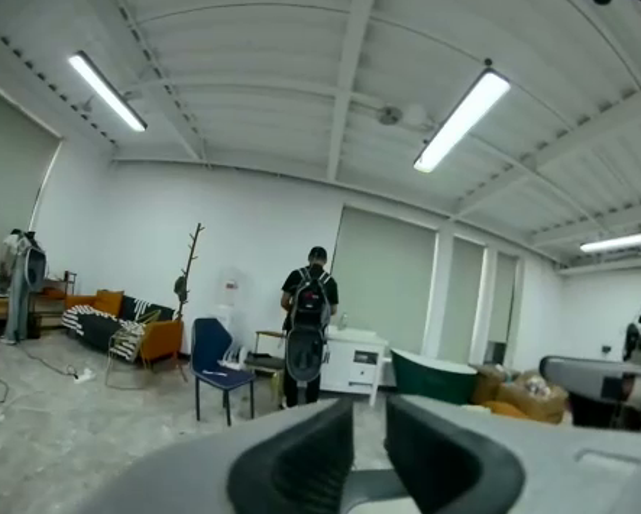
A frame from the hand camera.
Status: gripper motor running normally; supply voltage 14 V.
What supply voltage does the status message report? The status message reports a supply voltage of 14 V.
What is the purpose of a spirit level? A spirit level is used to check whether a surface is horizontal or vertical.
From where this photo was taken, how far away is the spot at pixel column 201, row 313, in m? 2.69 m
What's the depth of the spot at pixel column 436, row 314 in this frame, in m? 2.79 m
So how far away from us is the spot at column 310, row 322 in this picture, in m? 1.77 m
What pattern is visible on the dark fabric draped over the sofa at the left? The dark fabric bears a pattern of white stripes.
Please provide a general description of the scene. The photograph shows a white-walled room with a beamed ceiling and bright overhead lights, with dark gripper jaws in the foreground. A person wearing a cap stands facing away near a white cabinet. Around the room are a sofa, a blue chair, a coat stand and a dark green tub-like object.
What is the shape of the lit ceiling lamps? Long, narrow and straight
Please verify whether the lens is less than 5 m from the spot at pixel column 361, row 180. Return a boolean. true
